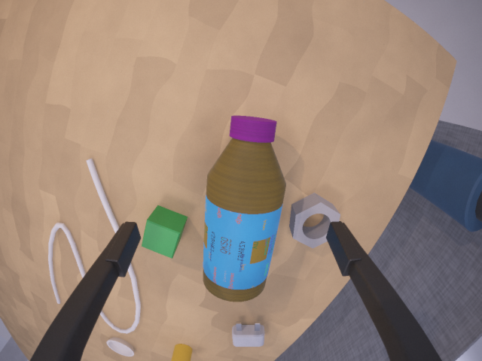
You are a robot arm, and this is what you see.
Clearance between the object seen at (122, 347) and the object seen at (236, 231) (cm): 24.8
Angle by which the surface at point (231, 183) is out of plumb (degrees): 54
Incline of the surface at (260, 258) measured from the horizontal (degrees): 36
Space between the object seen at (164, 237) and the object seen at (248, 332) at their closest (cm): 12.5
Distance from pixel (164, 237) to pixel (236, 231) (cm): 7.0
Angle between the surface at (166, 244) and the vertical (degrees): 90
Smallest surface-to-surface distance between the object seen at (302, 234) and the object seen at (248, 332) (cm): 12.5
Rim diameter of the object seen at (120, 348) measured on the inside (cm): 4.4
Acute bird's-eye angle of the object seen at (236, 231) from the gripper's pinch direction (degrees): 85
